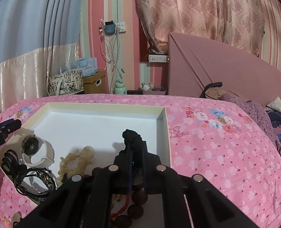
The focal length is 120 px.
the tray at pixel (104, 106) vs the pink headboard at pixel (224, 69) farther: The pink headboard.
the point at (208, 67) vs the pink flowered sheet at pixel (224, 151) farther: The point at (208, 67).
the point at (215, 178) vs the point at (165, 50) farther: The point at (165, 50).
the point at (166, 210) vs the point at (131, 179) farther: The point at (131, 179).
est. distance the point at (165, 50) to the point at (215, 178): 96cm.
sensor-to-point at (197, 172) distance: 15cm.
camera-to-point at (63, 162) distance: 14cm.
